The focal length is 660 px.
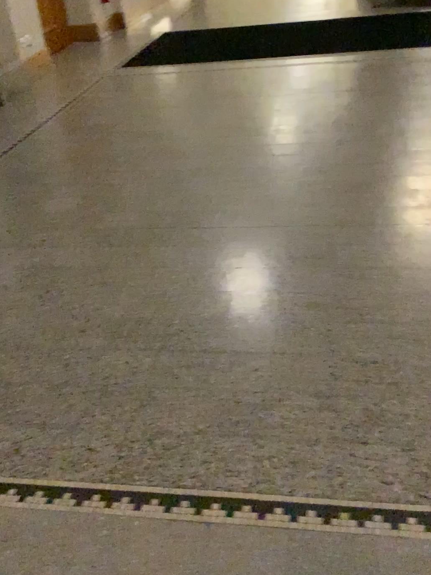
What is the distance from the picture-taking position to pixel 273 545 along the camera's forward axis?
1.64 m

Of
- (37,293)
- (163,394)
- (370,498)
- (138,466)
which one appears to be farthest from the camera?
(37,293)

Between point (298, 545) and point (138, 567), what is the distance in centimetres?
38

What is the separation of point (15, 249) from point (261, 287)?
125 cm

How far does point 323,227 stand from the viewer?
3077 millimetres

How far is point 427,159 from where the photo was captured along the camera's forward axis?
3.73 m

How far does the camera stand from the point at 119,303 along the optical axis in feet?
8.74

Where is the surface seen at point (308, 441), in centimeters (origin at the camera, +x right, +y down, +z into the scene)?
(26, 43, 192)

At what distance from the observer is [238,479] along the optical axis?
1.82 metres

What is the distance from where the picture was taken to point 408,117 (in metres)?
4.35

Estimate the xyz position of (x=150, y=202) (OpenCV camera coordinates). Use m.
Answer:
(-0.34, -0.45, 3.52)

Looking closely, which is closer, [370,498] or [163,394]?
[370,498]

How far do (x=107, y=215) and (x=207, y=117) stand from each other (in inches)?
66.2

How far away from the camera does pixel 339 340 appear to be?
7.60ft

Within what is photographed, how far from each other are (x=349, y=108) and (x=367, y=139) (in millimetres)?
685

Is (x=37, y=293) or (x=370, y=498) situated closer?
(x=370, y=498)

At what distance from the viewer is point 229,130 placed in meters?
4.49

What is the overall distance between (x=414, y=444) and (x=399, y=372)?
320 mm

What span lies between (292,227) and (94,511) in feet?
5.65

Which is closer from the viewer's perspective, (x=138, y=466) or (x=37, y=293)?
(x=138, y=466)

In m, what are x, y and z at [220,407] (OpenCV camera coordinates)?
(0.01, 0.37, 2.09)

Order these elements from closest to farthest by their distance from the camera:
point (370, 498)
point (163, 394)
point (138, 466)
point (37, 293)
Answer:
point (370, 498), point (138, 466), point (163, 394), point (37, 293)

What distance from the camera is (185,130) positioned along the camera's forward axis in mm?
4566
